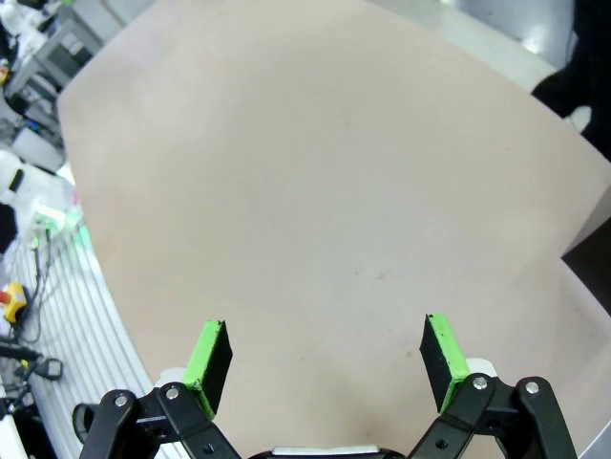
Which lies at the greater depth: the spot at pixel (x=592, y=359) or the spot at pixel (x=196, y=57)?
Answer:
the spot at pixel (x=196, y=57)
